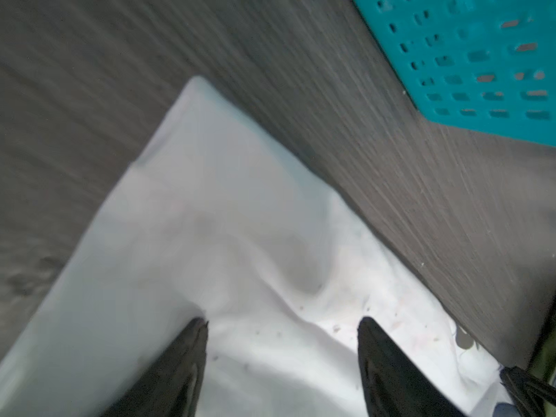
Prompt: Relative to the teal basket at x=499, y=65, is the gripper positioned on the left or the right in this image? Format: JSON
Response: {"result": "left"}

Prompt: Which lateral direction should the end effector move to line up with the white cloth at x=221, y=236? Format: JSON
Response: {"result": "left"}

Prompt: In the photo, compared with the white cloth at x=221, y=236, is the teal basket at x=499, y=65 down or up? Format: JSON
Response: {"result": "up"}

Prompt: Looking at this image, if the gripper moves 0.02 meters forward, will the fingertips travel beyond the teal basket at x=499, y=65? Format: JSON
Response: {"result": false}

